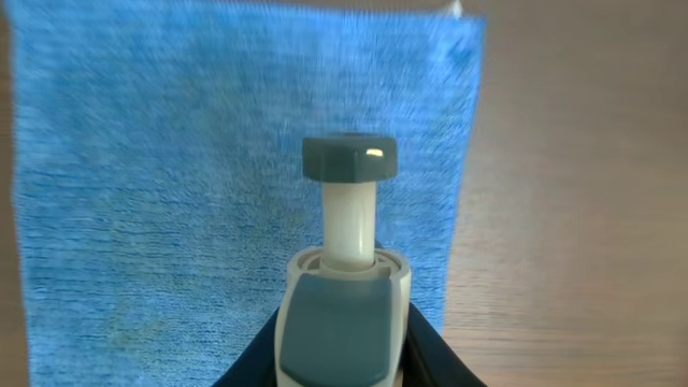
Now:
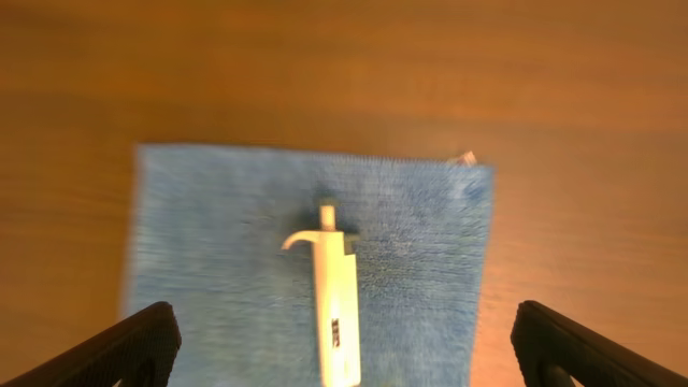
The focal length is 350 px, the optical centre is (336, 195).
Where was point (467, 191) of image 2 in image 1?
[452, 53]
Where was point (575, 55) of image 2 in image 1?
out of view
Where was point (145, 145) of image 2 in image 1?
out of view
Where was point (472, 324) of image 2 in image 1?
[451, 221]
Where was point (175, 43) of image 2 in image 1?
out of view
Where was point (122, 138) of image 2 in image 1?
out of view
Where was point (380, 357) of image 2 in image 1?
hidden
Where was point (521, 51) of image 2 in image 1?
out of view
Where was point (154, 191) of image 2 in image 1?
[37, 57]
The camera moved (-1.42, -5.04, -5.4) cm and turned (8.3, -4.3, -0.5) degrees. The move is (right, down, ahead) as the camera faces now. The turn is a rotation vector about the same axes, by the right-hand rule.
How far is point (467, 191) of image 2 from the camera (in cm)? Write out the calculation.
Same point in image 1: (452, 53)
Lens distortion: small
Without the rotation = (452, 53) rotated by (-8.3, 4.3, 0.5) degrees = (477, 107)
Disparity in y = 107 - 191 = -84 px
Pixels from centre = 107 - 195 = -88 px
Depth = (focal length * move down - pixels from centre * move ahead) / disparity = (350 * (-5.04) - (-88) * (-5.4)) / (-84) = (-1764 - 475.2) / (-84) = -2239.2 / (-84) = 26.7 cm
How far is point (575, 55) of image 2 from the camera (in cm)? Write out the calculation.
Same point in image 1: out of view, so can't triangulate
Estimated depth: about 27.1 cm
